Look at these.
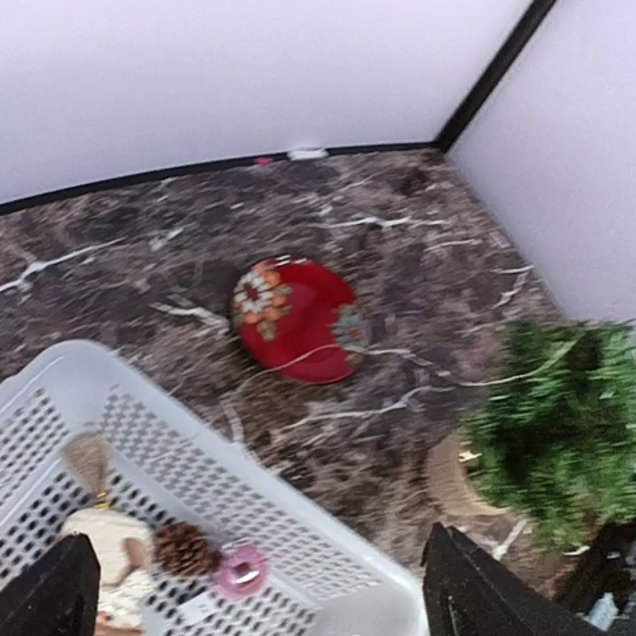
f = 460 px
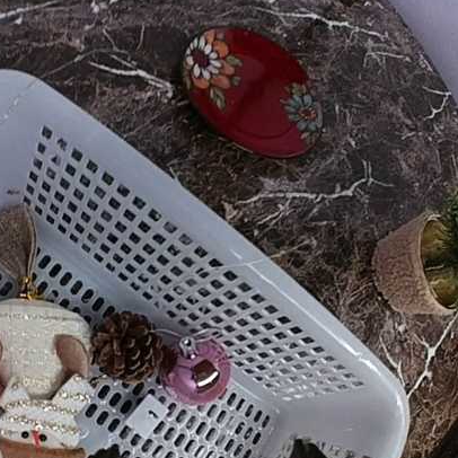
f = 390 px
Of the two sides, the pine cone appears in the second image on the left.
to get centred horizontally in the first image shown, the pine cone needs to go right.
